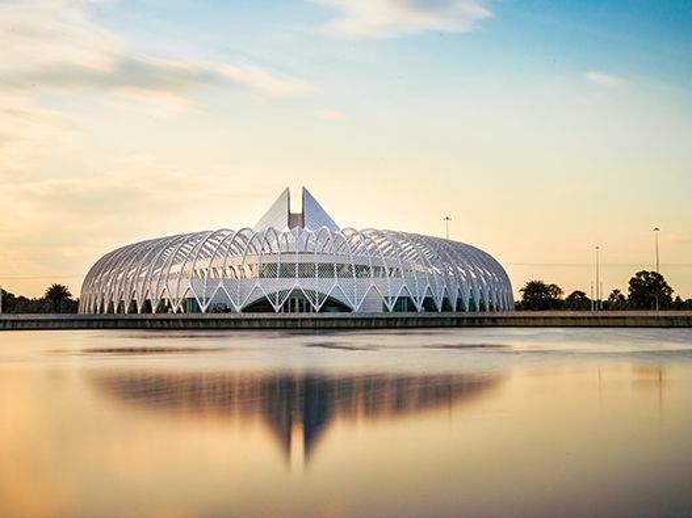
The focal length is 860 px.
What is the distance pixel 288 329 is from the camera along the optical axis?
69.6 meters

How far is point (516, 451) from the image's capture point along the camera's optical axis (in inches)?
460

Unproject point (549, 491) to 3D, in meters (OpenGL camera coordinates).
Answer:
(2.15, -2.47, -9.24)

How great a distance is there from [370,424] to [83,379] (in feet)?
36.7

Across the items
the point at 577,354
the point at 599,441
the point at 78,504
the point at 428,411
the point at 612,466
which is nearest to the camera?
the point at 78,504

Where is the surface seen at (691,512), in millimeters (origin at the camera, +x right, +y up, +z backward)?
(3298, -2429, -8421)

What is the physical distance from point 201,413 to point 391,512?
7.55 m

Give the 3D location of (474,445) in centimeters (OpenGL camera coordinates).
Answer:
(179, -261, -1211)

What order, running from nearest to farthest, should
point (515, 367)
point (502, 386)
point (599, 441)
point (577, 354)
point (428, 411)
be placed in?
point (599, 441) → point (428, 411) → point (502, 386) → point (515, 367) → point (577, 354)

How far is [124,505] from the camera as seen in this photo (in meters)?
8.41

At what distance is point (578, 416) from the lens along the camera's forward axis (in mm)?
15364

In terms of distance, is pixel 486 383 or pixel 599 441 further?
pixel 486 383

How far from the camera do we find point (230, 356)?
1271 inches

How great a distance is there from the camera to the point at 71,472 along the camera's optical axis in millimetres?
9992

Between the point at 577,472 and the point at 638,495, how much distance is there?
1.19m

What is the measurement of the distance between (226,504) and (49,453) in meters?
4.03

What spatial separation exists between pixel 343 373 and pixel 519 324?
182 ft

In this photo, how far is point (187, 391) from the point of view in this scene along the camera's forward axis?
1895 centimetres

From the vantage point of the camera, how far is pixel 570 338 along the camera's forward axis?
162 feet

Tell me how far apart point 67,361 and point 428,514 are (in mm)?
24387

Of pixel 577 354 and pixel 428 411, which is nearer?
pixel 428 411

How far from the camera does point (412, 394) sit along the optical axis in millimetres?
18540

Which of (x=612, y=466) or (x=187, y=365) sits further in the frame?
(x=187, y=365)
